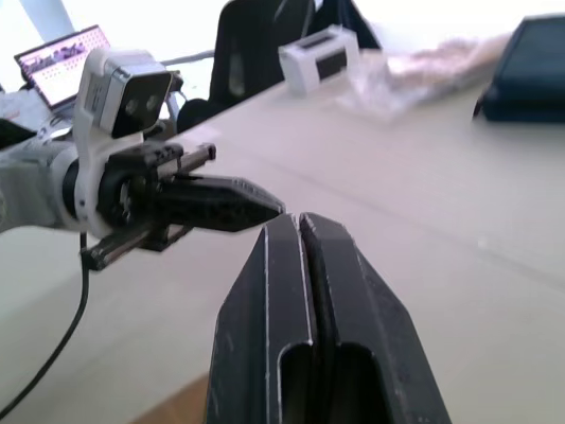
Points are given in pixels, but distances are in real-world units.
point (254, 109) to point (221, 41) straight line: 17.5in
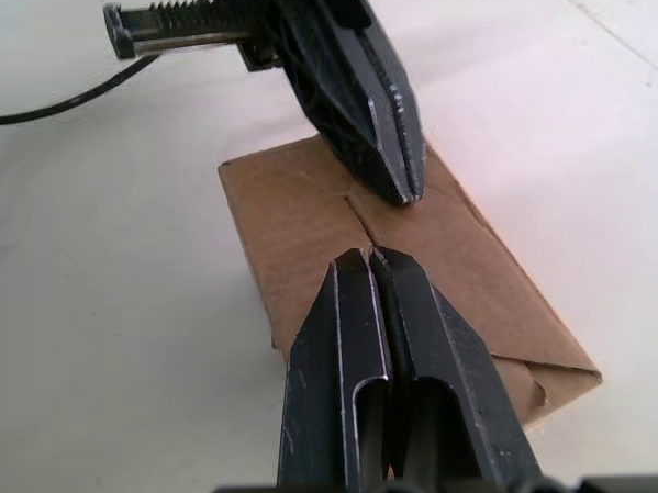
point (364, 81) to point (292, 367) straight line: 3.3in
